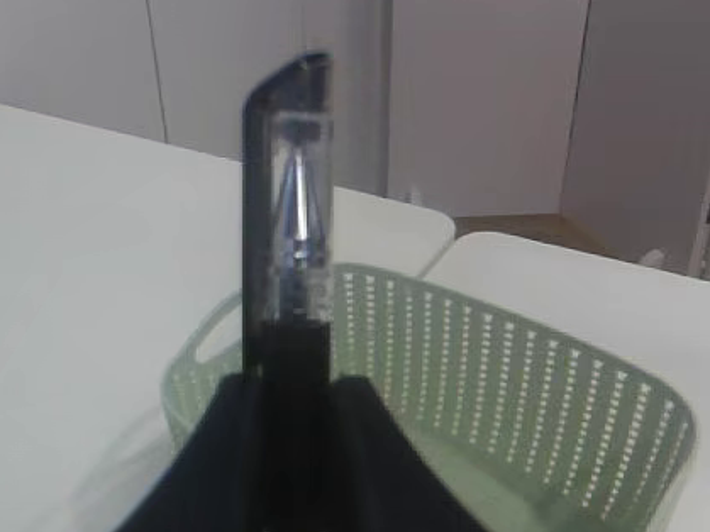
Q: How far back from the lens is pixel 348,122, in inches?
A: 67.4 inches
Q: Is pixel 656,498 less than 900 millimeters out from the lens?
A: Yes
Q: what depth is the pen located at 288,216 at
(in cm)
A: 11.3 centimeters
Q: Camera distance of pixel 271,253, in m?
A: 0.113 meters
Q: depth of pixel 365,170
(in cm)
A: 184.1 centimeters
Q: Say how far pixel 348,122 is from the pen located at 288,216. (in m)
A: 1.624 meters
